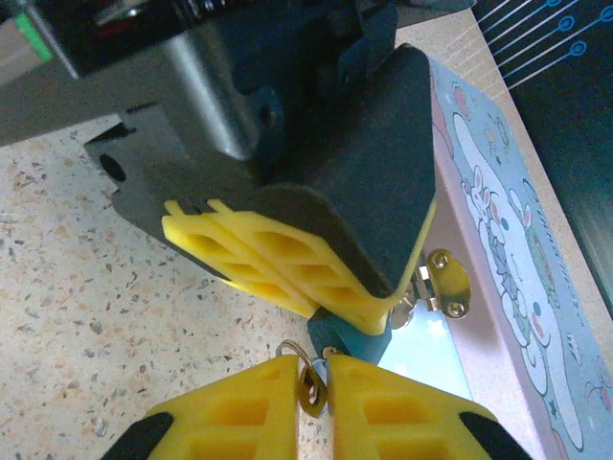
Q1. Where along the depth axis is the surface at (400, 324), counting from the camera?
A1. About 5.1 in.

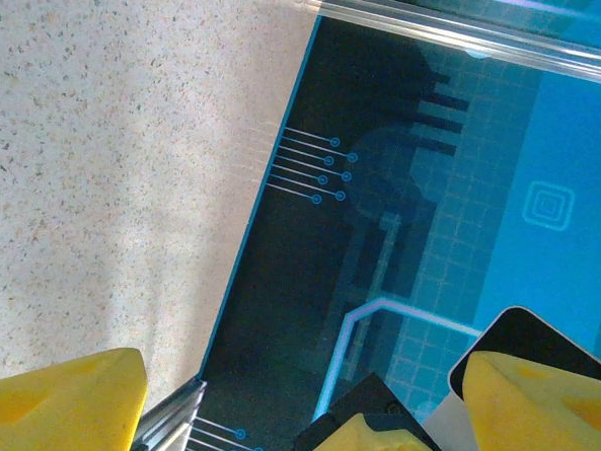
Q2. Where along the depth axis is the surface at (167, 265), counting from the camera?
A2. About 15.3 in.

